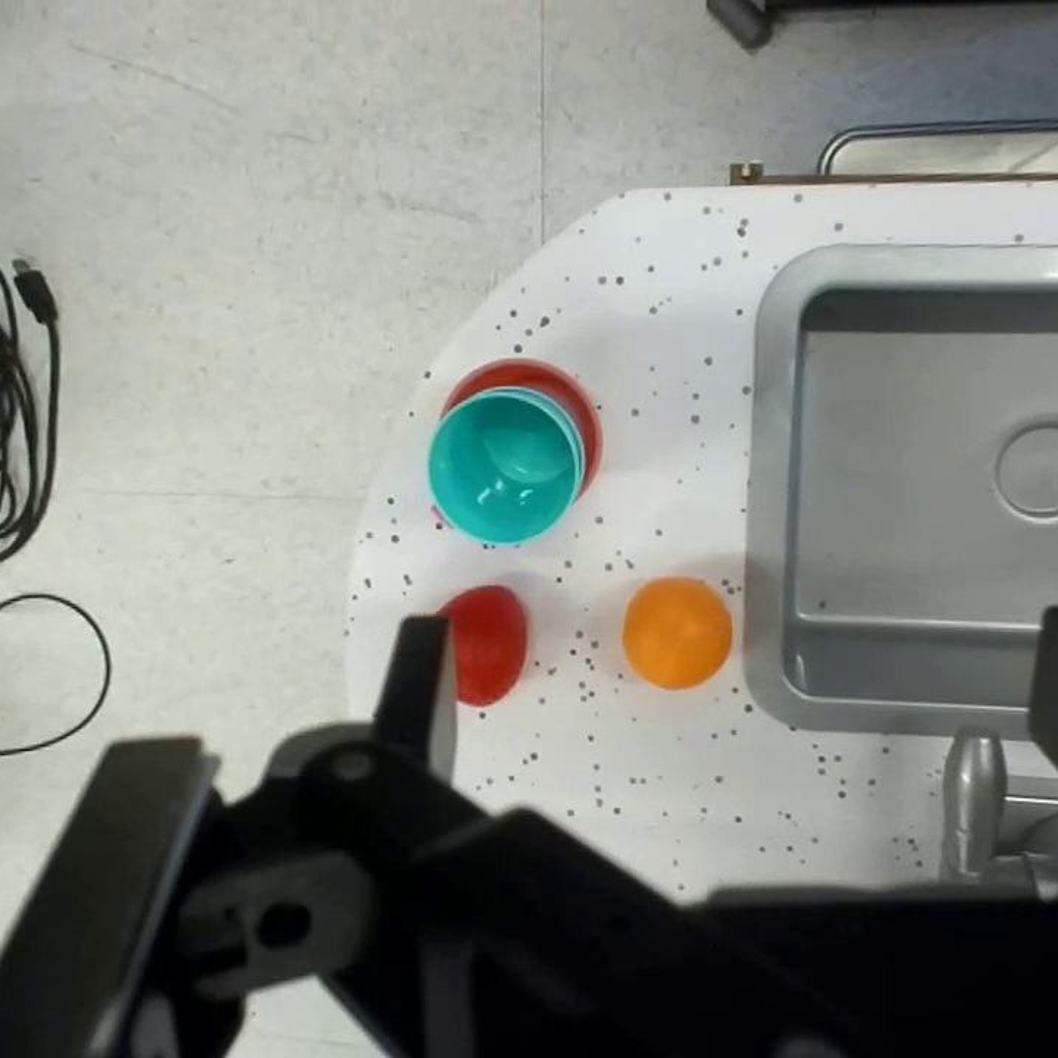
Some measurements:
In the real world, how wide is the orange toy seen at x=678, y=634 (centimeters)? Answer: 4.1 cm wide.
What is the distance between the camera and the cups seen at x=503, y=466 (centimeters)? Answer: Approximately 35.0 cm.
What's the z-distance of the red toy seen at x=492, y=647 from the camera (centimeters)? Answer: It's 41.5 cm away.
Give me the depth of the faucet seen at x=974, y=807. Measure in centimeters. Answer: Roughly 36.9 cm.
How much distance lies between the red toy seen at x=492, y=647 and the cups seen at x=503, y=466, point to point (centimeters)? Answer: 9.3 cm or so.
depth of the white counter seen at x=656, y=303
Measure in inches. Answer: Somewhere near 15.9 in.
